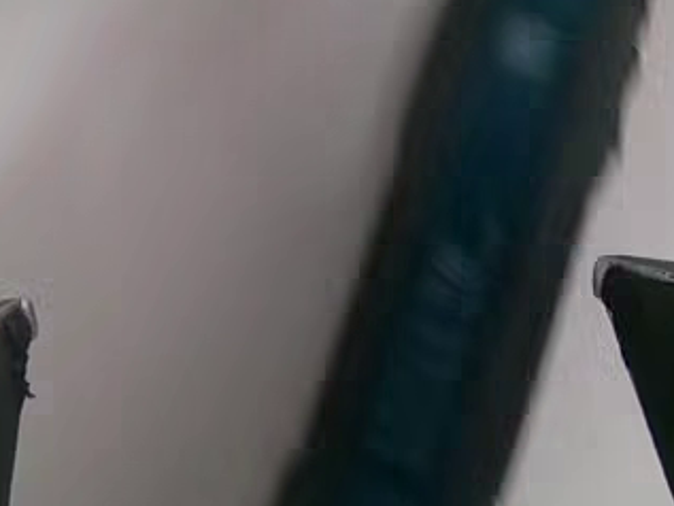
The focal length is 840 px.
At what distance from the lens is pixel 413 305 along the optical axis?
0.138 metres

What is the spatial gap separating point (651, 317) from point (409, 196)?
0.061m

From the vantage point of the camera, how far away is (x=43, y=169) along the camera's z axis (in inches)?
6.22

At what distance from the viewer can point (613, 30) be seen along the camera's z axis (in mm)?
151

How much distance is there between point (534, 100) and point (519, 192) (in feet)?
0.054

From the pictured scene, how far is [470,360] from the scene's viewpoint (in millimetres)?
138

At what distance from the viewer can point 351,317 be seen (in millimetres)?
147

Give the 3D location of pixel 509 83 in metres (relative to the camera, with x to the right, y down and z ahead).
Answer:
(0.029, -0.029, 0.147)

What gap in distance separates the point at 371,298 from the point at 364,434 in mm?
23

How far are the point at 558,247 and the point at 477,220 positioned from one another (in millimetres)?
14

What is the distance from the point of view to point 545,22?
0.148m

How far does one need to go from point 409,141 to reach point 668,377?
8.2 cm

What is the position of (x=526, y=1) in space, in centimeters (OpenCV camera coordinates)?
(3.3, -4.4, 15.0)

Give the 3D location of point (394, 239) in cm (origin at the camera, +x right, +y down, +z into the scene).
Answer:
(1.0, -0.2, 14.7)

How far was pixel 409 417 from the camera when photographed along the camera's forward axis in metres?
0.137

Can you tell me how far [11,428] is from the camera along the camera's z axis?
9.2 centimetres

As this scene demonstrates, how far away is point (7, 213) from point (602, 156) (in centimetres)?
11.2

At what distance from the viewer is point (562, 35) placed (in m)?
0.148
